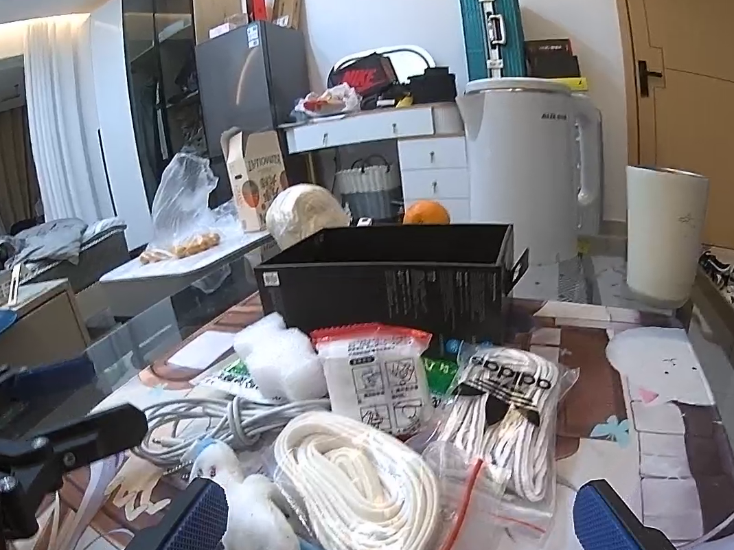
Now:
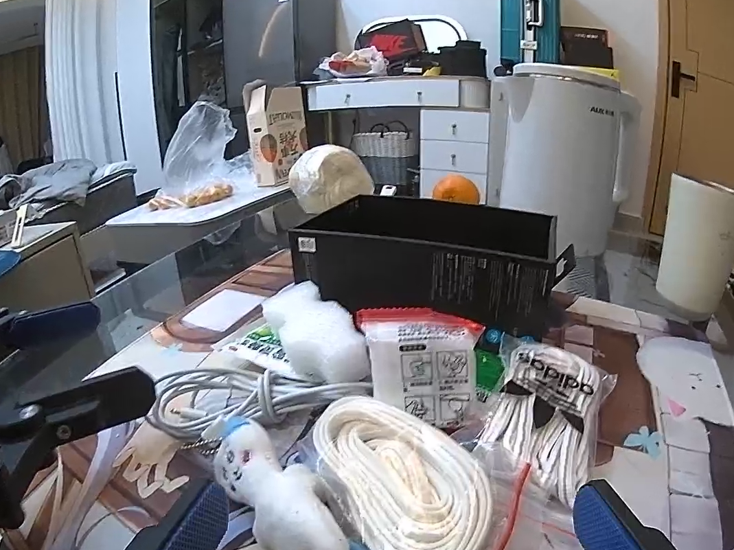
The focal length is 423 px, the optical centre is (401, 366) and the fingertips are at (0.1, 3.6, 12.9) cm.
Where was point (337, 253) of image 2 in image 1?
[298, 283]
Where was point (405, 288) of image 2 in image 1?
[363, 309]
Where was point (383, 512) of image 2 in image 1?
[336, 514]
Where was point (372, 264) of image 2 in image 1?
[330, 290]
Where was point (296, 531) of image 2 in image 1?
[251, 531]
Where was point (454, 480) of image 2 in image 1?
[402, 479]
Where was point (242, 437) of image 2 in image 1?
[209, 455]
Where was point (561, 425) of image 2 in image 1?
[517, 421]
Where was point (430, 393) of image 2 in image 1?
[383, 402]
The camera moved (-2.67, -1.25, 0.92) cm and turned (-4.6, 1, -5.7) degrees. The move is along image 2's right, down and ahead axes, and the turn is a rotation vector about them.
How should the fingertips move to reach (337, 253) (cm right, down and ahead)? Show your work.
Match in image 1: (298, 283)
Lens distortion: small
Without the rotation = (298, 283) rotated by (4.6, -1, 5.7) degrees = (299, 236)
Parallax in x = 299 - 337 = -38 px
Pixels from centre = 299 - 401 = -102 px
Depth = (focal length * move right - pixels from centre * move ahead) / parallax = (423 * (-2.67) - (-102) * 0.92) / (-38) = (-1129.41 - (-93.84)) / (-38) = -1035.57 / (-38) = 27.3 cm
Right of the camera ~ -4.3 cm
Down from the camera ~ -7.6 cm
From the fingertips = (right, down, depth) - fingertips = (-4.3, -7.6, 27.3) - (0.1, 3.6, 12.9) = (-4.4, -11.2, 14.4) cm
Between the fingers? no
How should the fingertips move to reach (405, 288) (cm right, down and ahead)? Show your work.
Match in image 1: (363, 309)
Lens distortion: small
Without the rotation = (363, 309) rotated by (4.6, -1, 5.7) degrees = (363, 270)
Parallax in x = 363 - 405 = -42 px
Pixels from centre = 363 - 401 = -38 px
Depth = (focal length * move right - pixels from centre * move ahead) / parallax = (423 * (-2.67) - (-38) * 0.92) / (-42) = (-1129.41 - (-34.96)) / (-42) = -1094.45 / (-42) = 26.1 cm
Right of the camera = (x - centre x) * depth / focal length = (405 - 401) * 26.1 / 423 = 0.2 cm
Down from the camera = (y - centre y) * depth / focal length = (288 - 366) * 26.1 / 423 = -4.8 cm
From the fingertips = (right, down, depth) - fingertips = (0.2, -4.8, 26.1) - (0.1, 3.6, 12.9) = (0.1, -8.4, 13.2) cm
Between the fingers? no
